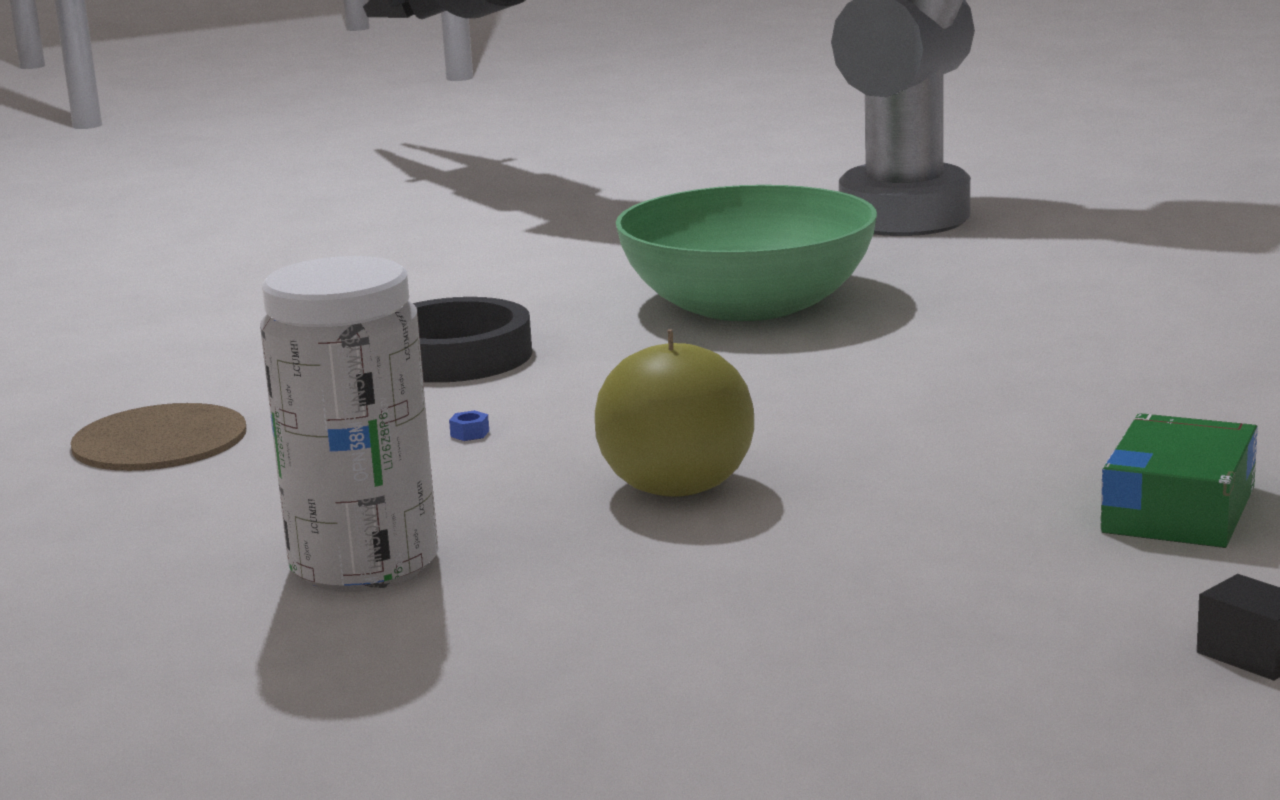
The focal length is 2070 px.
camera to the block seen at (1241, 625) distance pls -> Approx. 33.0 inches.
In terms of depth, which comes first from the camera: the nut seen at (469, 425) or the jar seen at (349, 422)? -> The jar.
camera to the spot at pixel (1212, 427) distance pls -> Approx. 39.7 inches.
